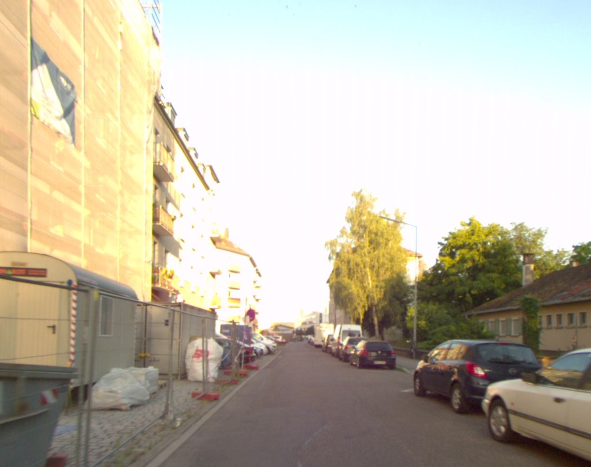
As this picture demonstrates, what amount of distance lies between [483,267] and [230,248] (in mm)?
42107

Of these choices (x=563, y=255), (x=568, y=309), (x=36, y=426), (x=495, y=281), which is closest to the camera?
(x=36, y=426)

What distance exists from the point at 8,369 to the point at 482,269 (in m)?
45.2

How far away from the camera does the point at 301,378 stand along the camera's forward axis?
16.1 meters

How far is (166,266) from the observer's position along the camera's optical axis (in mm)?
30966

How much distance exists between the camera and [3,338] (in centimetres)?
803

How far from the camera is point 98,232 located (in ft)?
65.6

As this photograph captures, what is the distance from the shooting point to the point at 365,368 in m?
20.6

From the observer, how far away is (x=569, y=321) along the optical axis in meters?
24.8

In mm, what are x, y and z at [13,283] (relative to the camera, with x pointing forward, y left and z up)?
(8266, 5137, -925)

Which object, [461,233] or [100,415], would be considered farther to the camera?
[461,233]

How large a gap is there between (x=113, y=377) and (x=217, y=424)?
3190mm

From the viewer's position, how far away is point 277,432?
281 inches

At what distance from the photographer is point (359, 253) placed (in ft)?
157

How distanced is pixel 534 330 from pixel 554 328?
4.62 metres

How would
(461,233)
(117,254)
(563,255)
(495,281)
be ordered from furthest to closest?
(563,255) > (461,233) > (495,281) > (117,254)

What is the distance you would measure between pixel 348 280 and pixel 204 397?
37008mm

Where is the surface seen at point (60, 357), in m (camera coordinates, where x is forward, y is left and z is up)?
(7.97, 4.29, -2.23)

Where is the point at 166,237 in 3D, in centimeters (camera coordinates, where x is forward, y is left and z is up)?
(3045, 842, -39)

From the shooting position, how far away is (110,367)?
9.90 m

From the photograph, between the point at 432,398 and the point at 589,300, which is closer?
the point at 432,398

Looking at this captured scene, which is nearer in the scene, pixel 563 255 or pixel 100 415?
pixel 100 415

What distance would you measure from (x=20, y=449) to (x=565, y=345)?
27.8 meters
